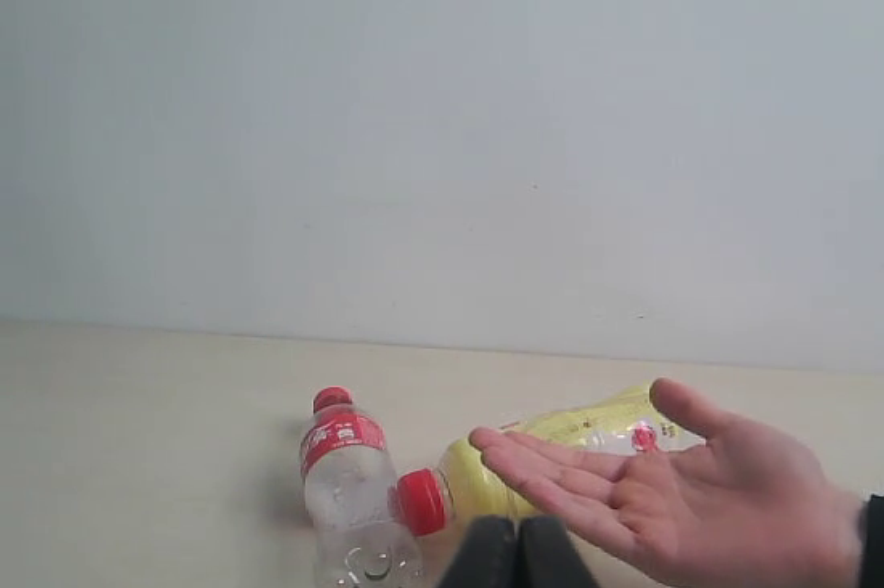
> I'm about to grab the red cap near x=423, y=505. How wide is it (cm)? Just the number.
3.0
> What's the z-distance of the yellow bottle near x=458, y=490 from the camera (cm)? Just the number.
50.7
> Need depth of the red label near x=341, y=429 from the camera. [cm] Just the number.
54.1
